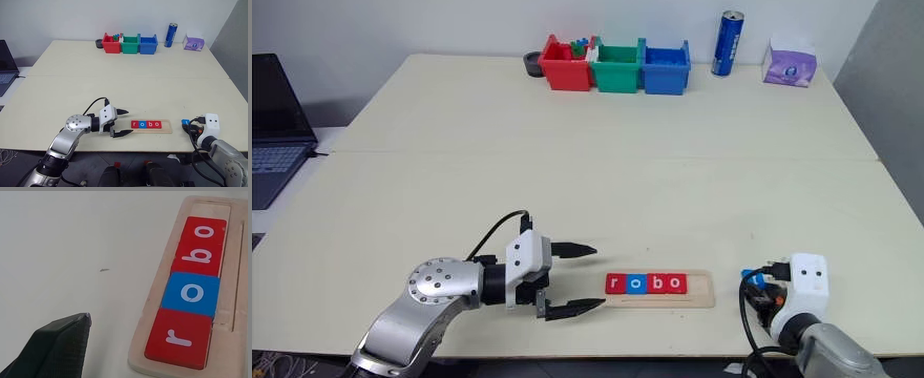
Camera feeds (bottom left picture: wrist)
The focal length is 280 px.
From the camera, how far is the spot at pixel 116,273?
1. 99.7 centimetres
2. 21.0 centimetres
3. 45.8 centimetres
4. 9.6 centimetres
2
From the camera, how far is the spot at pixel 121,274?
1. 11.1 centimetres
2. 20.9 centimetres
2
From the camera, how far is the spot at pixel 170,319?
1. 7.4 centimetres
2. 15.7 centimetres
2
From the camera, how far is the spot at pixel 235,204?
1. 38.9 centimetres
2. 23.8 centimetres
2
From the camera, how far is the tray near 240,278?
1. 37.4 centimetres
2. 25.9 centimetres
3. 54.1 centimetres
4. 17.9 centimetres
4
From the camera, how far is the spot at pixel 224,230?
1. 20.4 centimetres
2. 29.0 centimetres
1
